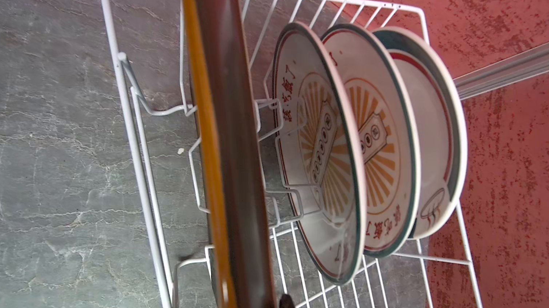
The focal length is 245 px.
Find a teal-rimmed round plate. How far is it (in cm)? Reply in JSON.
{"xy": [437, 131], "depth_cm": 18.5}
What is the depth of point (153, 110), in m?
0.26
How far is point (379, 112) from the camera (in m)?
0.17
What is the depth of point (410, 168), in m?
0.15
